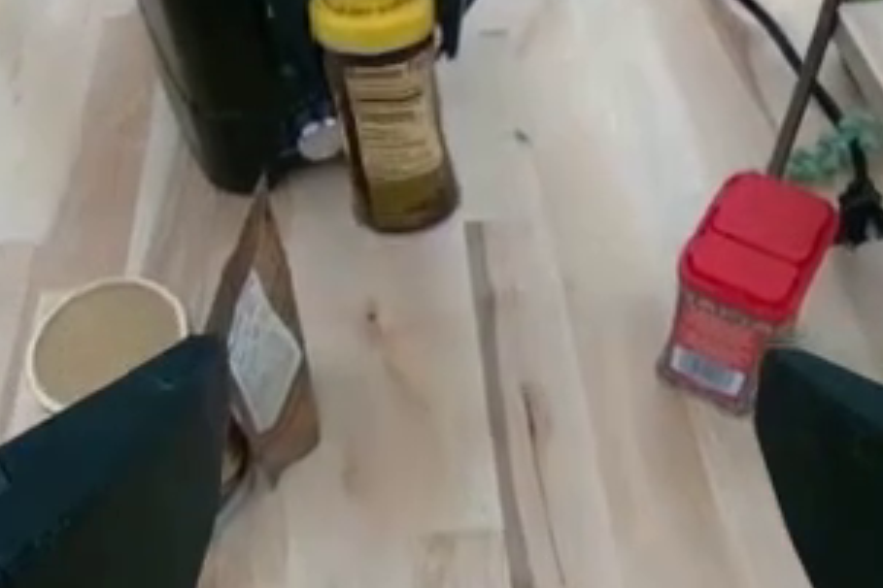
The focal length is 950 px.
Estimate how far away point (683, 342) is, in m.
0.393
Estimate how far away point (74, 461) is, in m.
0.073
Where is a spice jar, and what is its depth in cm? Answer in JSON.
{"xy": [371, 1], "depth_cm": 34.8}
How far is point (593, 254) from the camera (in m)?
0.474
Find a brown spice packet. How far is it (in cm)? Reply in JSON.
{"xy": [254, 327], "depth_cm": 35.3}
